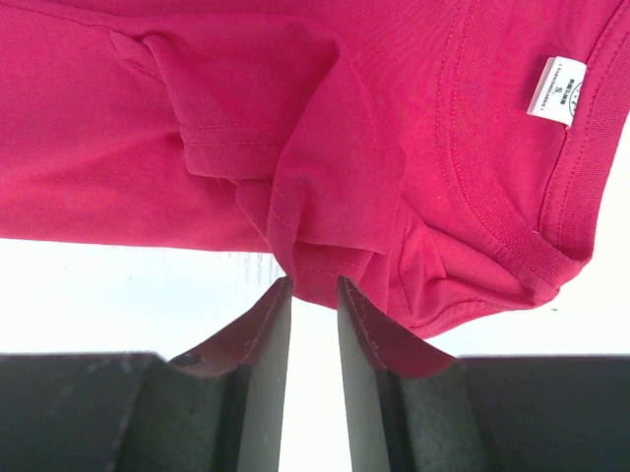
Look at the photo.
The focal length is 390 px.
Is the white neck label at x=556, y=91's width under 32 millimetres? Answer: Yep.
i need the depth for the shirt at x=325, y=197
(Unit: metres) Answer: 0.156
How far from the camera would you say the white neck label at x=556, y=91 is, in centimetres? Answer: 17.0
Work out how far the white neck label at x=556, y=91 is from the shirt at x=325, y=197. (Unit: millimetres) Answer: 116
